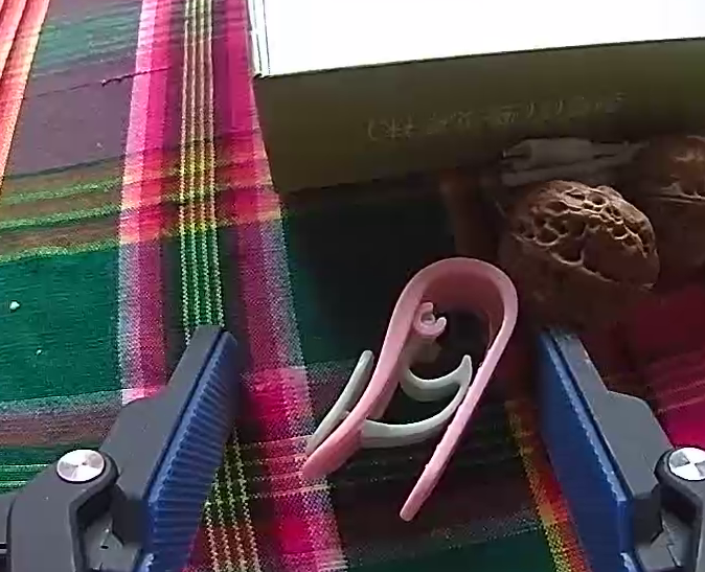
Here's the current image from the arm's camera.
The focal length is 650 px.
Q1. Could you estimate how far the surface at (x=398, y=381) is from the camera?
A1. Around 112 millimetres

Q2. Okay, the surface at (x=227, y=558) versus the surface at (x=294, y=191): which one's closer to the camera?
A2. The surface at (x=227, y=558)

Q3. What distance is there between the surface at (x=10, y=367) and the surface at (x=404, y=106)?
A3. Around 103 millimetres

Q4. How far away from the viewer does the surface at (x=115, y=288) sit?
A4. Around 137 millimetres

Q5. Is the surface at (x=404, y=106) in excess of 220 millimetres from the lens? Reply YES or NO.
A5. NO

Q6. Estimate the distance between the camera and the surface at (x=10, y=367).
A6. Around 129 millimetres

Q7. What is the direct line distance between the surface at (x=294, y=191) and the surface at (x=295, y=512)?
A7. Around 72 millimetres

